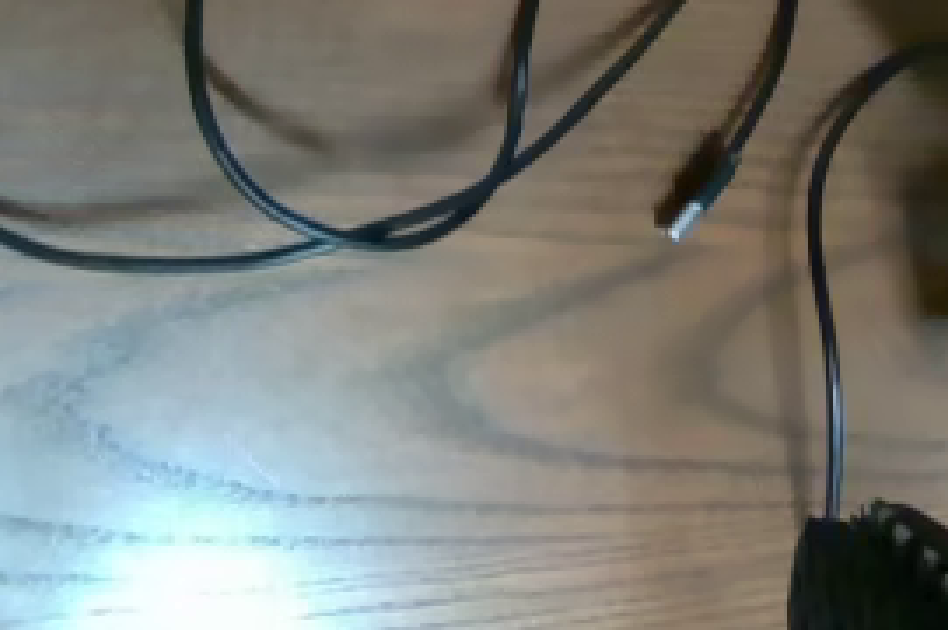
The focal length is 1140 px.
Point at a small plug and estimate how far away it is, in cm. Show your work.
Pixel: (708, 169)
Endpoints: (666, 228), (726, 150)
Size in the image = √((726 − 666)² + (228 − 150)²) = 98 px
True size ≈ 3.2 cm
Depth = focal length × true size ÷ size in the image = 1140 × 3.2 ÷ 98 = 37.2 cm
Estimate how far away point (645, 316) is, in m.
0.379
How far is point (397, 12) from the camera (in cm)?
34.7
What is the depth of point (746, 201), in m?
0.386
